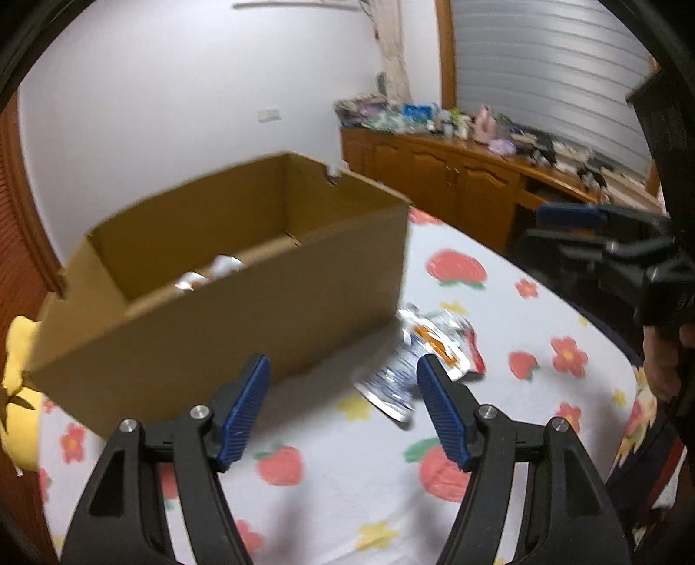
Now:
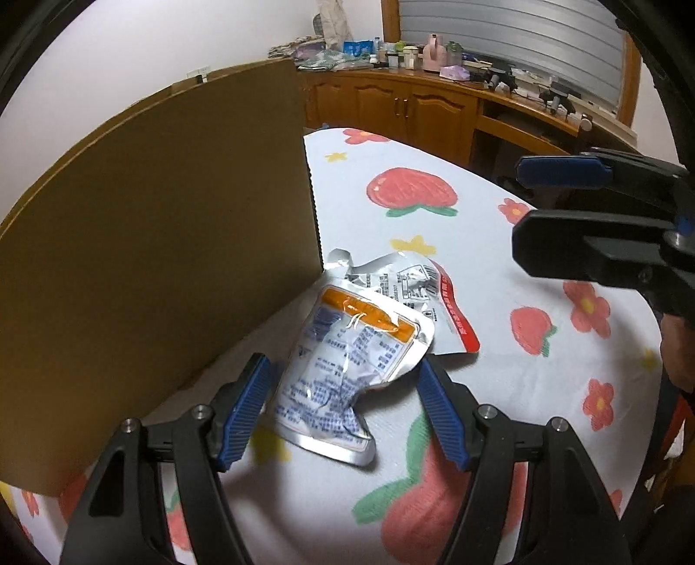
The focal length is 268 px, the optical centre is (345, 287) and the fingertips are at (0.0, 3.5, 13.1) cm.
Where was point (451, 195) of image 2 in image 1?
[483, 274]
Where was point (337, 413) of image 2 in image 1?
[400, 391]
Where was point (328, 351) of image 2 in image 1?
[407, 356]
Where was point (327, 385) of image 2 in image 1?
[402, 373]
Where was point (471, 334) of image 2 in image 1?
[481, 363]
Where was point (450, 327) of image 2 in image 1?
[470, 357]
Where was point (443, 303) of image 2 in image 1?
[468, 343]
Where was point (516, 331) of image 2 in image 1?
[511, 364]
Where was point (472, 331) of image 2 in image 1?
[482, 362]
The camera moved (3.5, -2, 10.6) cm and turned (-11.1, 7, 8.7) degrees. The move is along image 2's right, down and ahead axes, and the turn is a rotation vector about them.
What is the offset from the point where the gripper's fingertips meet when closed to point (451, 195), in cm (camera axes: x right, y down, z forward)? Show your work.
Same point in image 1: (483, 274)
Lens distortion: too large to triangulate
Depth by eye ~ 22.8 cm
Right of the camera ~ 10.1 cm
Down from the camera ~ -8.8 cm
From the fingertips = (right, down, depth) - fingertips = (10.1, -8.8, 22.8) - (0.0, 3.5, 13.1) = (10.1, -12.3, 9.7) cm
Would the fingertips close on that exact spot? no
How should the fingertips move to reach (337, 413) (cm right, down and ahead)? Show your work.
Same point in image 1: (400, 391)
Lens distortion: small
Without the rotation = (400, 391) rotated by (11.1, -7, -8.7) degrees = (375, 327)
Shift in y = 327 - 413 = -86 px
Pixels from centre = 327 - 287 = 40 px
Depth = (focal length * move down - pixels from centre * move ahead) / shift = (268 * (-2) - 40 * 10.6) / (-86) = (-536 - 424) / (-86) = -960 / (-86) = 11.2 cm
Right of the camera ~ -0.4 cm
Down from the camera ~ 5.7 cm
From the fingertips = (right, down, depth) - fingertips = (-0.4, 5.7, 11.2) - (0.0, 3.5, 13.1) = (-0.4, 2.2, -1.9) cm
Would the fingertips close on that exact spot? maybe
